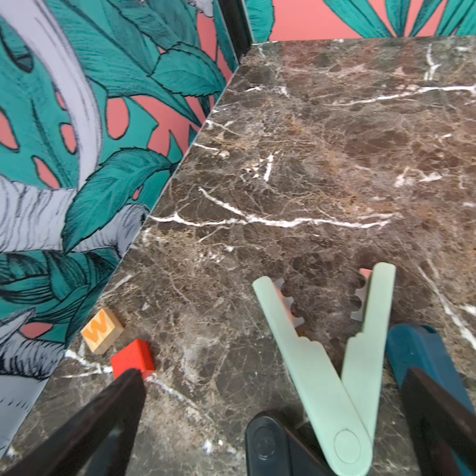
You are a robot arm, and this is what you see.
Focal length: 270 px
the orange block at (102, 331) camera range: 10.4 inches
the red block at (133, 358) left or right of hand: left
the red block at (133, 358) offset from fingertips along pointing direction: 4.2 inches
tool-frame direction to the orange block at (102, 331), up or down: down
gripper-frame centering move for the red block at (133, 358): 4.9 inches left, 4.7 inches down
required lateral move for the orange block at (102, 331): left
